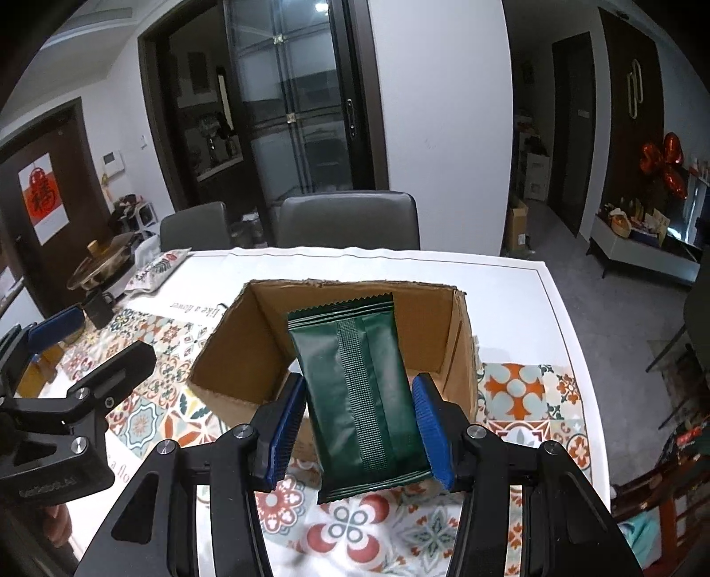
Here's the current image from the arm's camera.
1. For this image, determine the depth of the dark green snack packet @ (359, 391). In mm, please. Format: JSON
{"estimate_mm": 113}
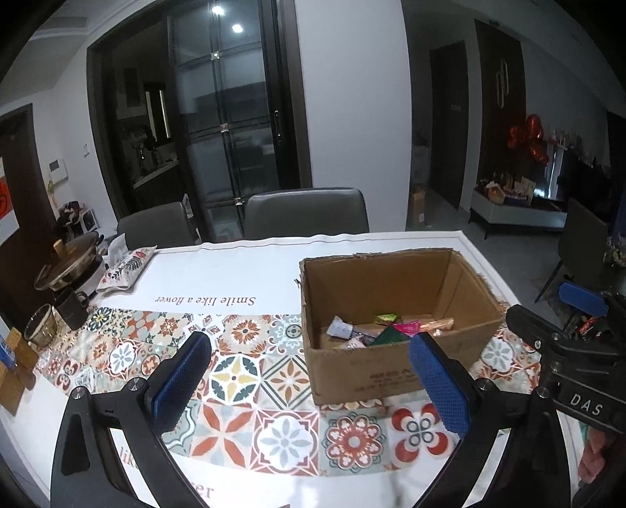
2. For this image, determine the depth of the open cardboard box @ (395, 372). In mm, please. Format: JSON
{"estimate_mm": 239}
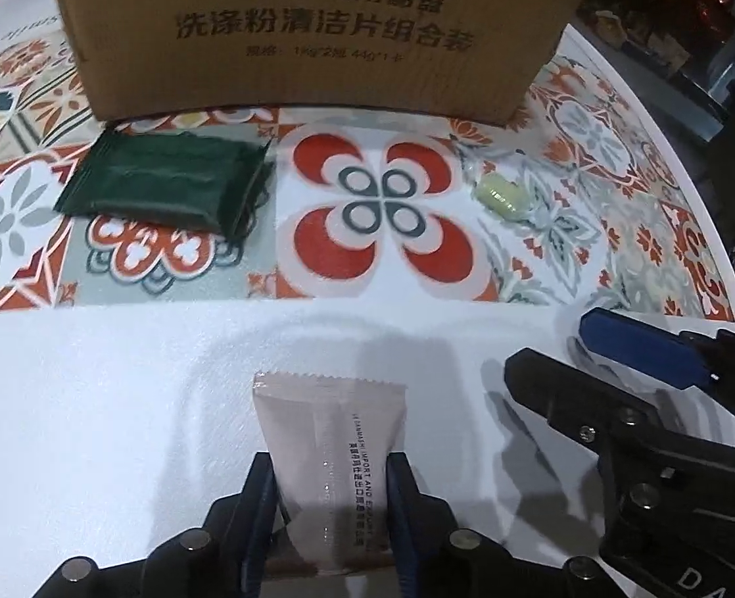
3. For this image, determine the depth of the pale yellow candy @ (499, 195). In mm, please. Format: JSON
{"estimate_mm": 184}
